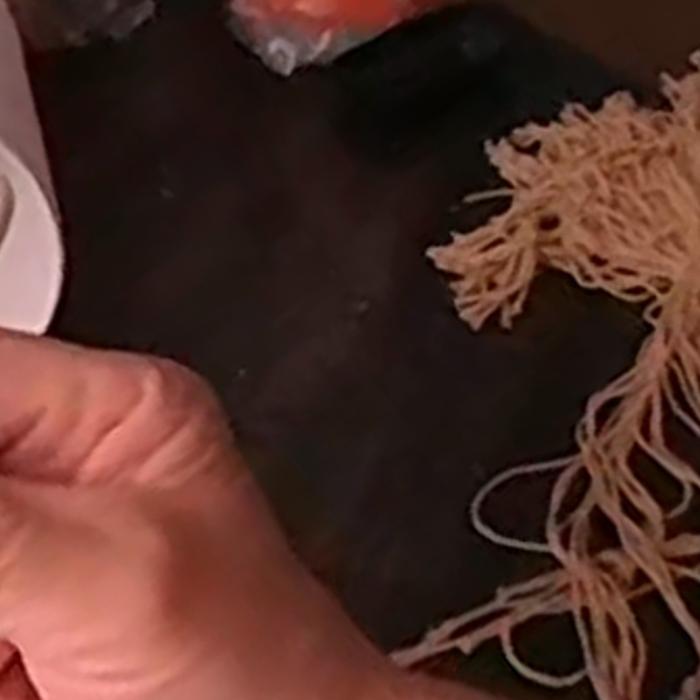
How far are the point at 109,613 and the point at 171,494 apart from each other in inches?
0.96

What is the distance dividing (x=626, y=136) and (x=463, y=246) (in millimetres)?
113

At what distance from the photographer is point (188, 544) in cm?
25.2

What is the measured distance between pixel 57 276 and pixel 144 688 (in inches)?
12.79

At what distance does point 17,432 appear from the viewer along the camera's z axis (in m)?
0.26

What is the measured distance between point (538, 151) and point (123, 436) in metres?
0.50

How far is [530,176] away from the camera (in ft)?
2.33

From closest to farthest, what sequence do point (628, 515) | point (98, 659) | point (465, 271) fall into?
point (98, 659), point (628, 515), point (465, 271)

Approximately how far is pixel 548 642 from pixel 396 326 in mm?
170

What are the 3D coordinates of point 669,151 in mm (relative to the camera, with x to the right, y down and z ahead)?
(159, -99, 681)

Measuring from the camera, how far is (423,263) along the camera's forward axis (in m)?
0.67

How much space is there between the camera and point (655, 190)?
66.2 centimetres

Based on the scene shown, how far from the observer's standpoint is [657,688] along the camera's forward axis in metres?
0.49

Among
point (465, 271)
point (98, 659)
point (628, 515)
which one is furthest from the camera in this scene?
point (465, 271)

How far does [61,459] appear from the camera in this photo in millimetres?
264

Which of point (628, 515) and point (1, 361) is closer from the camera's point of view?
point (1, 361)

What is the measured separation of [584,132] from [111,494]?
506 mm

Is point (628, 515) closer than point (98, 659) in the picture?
No

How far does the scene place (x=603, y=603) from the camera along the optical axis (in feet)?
1.71

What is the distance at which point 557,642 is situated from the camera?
0.53m

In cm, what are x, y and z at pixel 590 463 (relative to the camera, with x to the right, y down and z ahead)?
(9.8, 4.6, 57.0)

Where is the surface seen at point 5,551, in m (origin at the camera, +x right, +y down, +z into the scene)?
(-0.055, 0.032, 0.241)
